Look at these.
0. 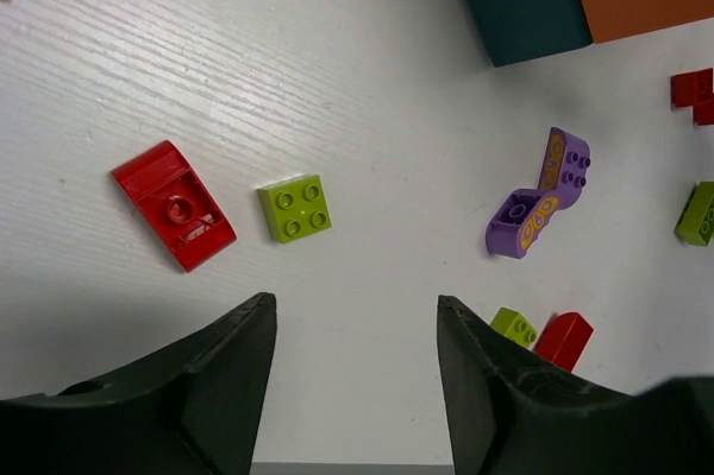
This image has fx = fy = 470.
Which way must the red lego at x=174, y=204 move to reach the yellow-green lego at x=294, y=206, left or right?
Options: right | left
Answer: right
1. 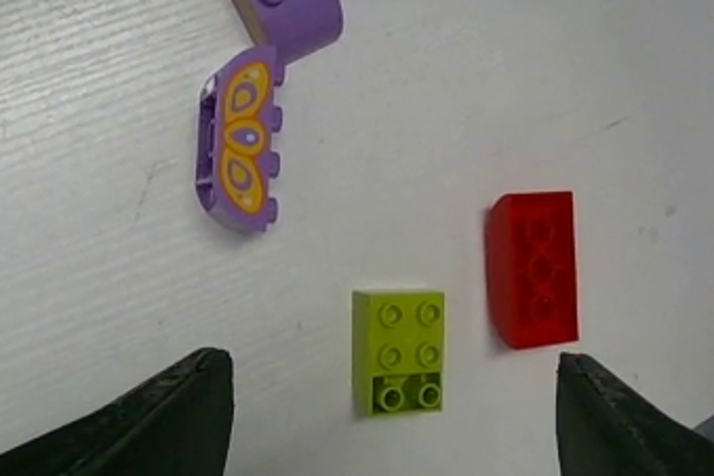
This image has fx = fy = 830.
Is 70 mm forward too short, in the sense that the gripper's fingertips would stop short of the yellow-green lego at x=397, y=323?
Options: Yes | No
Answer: Yes
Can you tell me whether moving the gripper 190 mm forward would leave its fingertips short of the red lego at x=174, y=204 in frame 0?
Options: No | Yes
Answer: No
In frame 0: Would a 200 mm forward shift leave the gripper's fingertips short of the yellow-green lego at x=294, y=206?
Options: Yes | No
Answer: No
